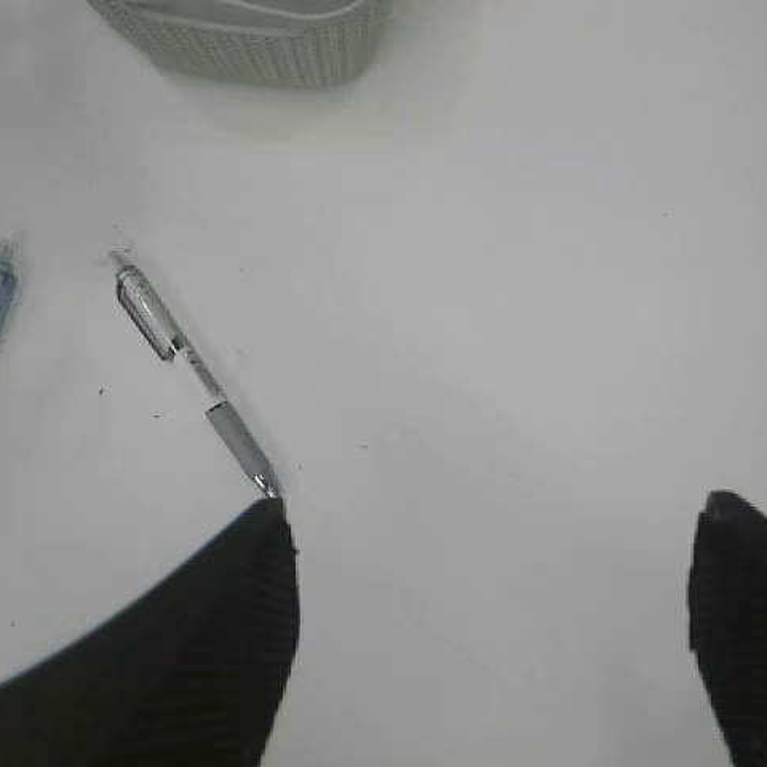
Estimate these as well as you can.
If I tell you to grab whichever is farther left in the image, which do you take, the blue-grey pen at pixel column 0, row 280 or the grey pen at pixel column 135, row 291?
the blue-grey pen

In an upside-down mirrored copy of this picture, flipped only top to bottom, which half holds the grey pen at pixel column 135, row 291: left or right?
left

